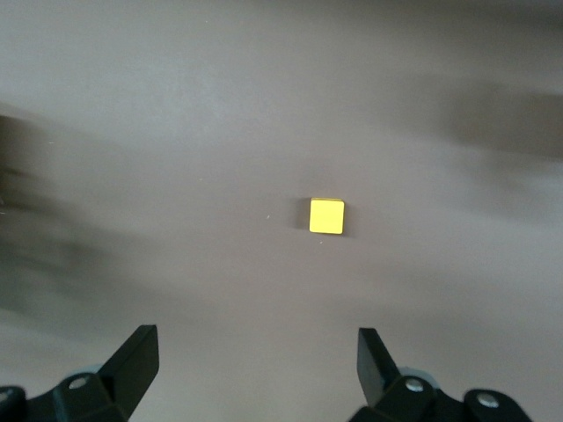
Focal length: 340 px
With respect to the fingers, the yellow block is located on the right.
Projected onto the approach axis, the distance from the fingertips to the yellow block comes to 358 mm.
Looking through the wrist camera, the vertical separation between the gripper's forward line and the yellow block is 21 mm up.
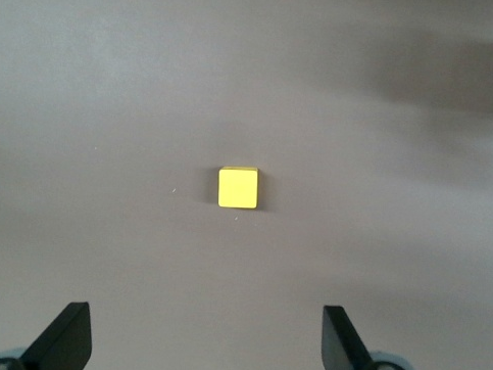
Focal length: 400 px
With respect to the fingers, the yellow block is located on the right.
Projected onto the approach axis, the distance from the fingertips to the yellow block comes to 358 mm.
Looking through the wrist camera, the vertical separation between the gripper's forward line and the yellow block is 6 mm up.
